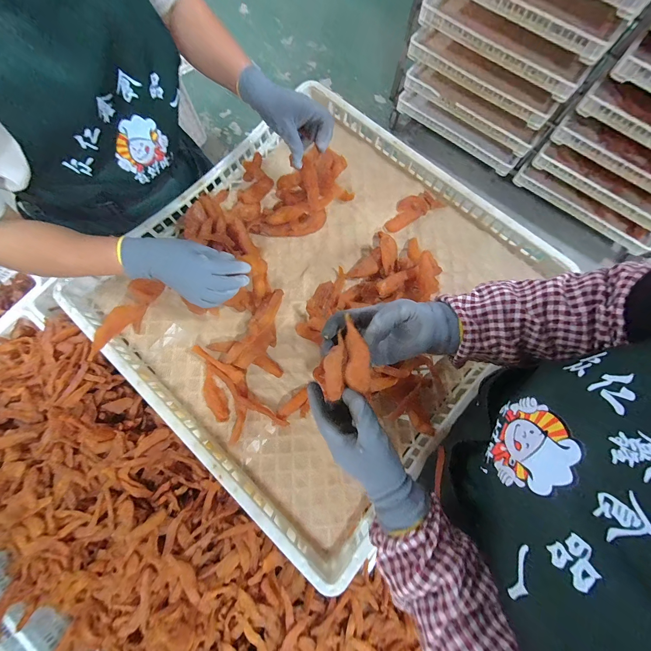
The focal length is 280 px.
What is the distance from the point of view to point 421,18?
94.7 cm

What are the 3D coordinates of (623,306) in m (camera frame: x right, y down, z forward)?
(0.290, -0.018, 0.274)

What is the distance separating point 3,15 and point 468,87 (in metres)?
1.32

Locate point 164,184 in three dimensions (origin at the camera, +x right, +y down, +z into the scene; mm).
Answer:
(-307, -268, 537)

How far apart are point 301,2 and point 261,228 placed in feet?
5.20

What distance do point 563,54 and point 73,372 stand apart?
5.640ft

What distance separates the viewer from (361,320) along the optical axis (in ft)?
1.20

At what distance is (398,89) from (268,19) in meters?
0.76

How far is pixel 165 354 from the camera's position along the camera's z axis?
20.01 inches

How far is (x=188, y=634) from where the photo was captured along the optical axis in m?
0.75

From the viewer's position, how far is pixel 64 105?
12.80 inches

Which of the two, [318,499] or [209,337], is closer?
[318,499]

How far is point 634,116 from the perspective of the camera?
31.29 inches

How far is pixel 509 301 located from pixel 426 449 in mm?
263

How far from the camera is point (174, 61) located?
1.346 ft

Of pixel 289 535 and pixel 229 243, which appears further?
pixel 229 243

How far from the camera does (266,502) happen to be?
0.43 meters

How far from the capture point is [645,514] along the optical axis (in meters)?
0.17

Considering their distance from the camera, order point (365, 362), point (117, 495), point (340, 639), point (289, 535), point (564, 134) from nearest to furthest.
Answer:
point (365, 362)
point (289, 535)
point (340, 639)
point (117, 495)
point (564, 134)

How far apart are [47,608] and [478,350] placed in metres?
1.58

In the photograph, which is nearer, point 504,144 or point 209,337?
point 209,337

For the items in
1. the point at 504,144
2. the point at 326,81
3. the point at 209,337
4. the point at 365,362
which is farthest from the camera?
the point at 326,81

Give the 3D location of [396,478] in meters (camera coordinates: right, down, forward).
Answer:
(0.075, 0.162, 0.299)
